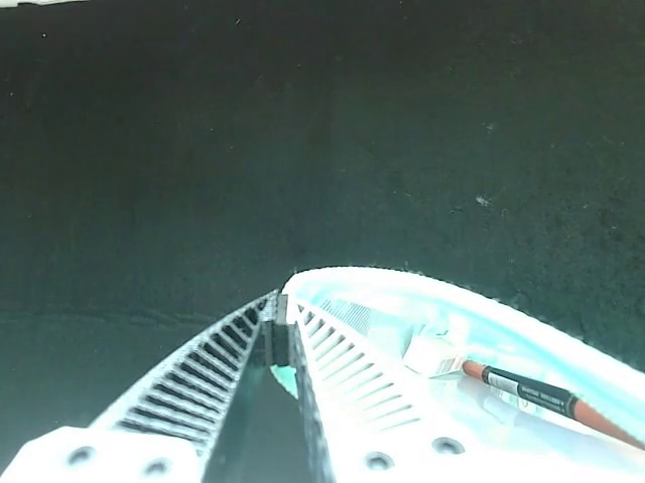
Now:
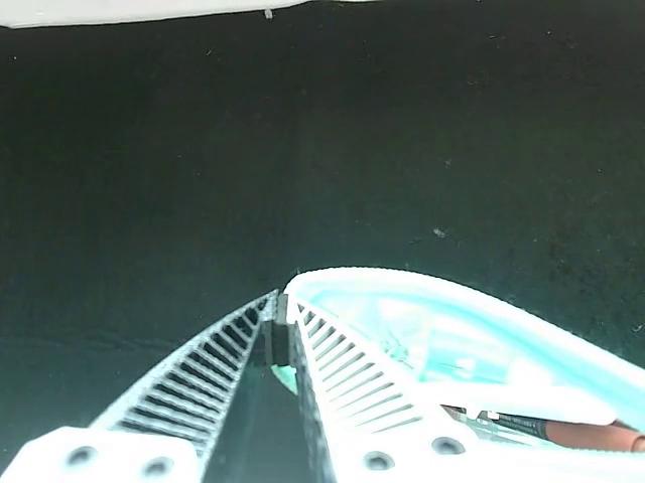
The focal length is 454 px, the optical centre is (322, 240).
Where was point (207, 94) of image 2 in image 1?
[237, 64]
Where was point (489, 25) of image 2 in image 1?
out of view
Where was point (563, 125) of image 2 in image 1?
[615, 83]
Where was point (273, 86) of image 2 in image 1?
[305, 53]
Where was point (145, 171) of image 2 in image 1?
[178, 146]
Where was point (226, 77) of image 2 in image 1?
[256, 46]
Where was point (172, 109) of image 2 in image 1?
[203, 81]
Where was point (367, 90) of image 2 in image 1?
[403, 53]
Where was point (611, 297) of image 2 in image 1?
out of view
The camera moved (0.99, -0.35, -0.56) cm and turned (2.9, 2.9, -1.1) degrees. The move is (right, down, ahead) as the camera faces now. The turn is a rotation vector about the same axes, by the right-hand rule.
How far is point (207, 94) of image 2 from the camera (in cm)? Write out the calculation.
In image 1: (237, 64)
Lens distortion: small
Corrected for the turn = (237, 64) rotated by (-2.9, -2.9, 1.1) degrees = (218, 86)
Disparity in x = 218 - 207 = 11 px
Pixels from centre = 218 - 322 = -104 px
Depth = (focal length × move right - pixels from centre × move ahead) / disparity = (454 × 0.99 - (-104) × (-0.56)) / 11 = (449.46 - 58.24) / 11 = 391.22 / 11 = 35.6 cm
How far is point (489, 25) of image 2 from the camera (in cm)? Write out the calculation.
In image 1: out of view, so can't triangulate
Estimated depth ≈ 32.9 cm
